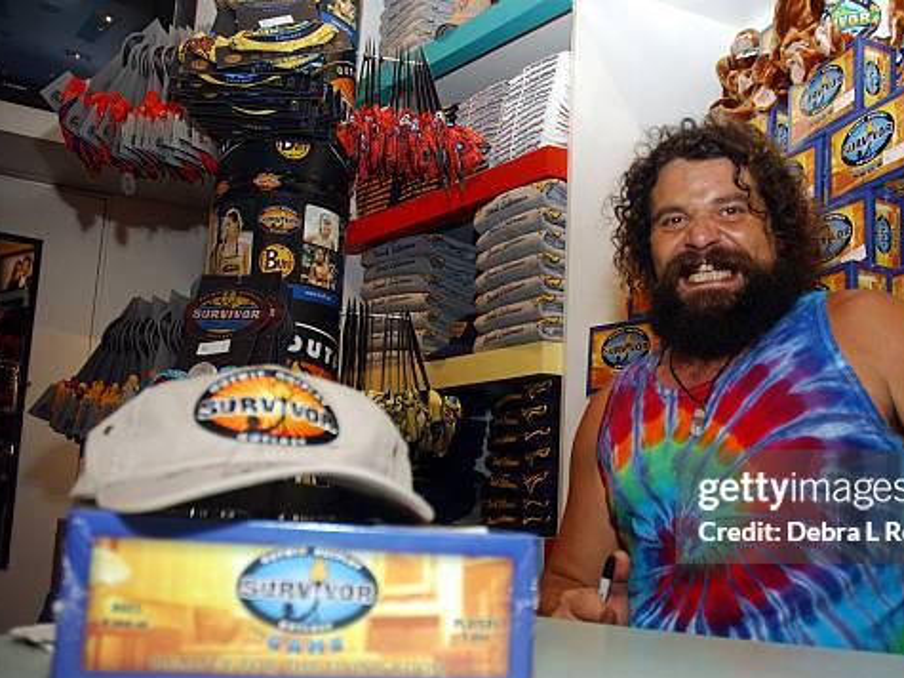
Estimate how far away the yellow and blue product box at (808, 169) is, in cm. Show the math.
Edge pixels: (798, 149), (823, 202)
True span ≈ 13.5 cm
Span in pixels = √((823 − 798)² + (202 − 149)²) = 59 px
Focal length ≈ 900 px
Depth = focal length × true span ÷ span in pixels = 900 × 13.5 ÷ 59 = 205.9 cm
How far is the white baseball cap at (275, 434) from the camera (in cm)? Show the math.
Edge pixels: (72, 495), (433, 509)
True span ≈ 23.7 cm
Span in pixels = √((433 − 72)² + (509 − 495)²) = 361 px
Depth = focal length × true span ÷ span in pixels = 900 × 23.7 ÷ 361 = 59.1 cm
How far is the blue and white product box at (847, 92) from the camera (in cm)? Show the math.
Edge pixels: (789, 116), (892, 55)
True span ≈ 26.7 cm
Span in pixels = √((892 − 789)² + (116 − 55)²) = 120 px
Depth = focal length × true span ÷ span in pixels = 900 × 26.7 ÷ 120 = 200.2 cm
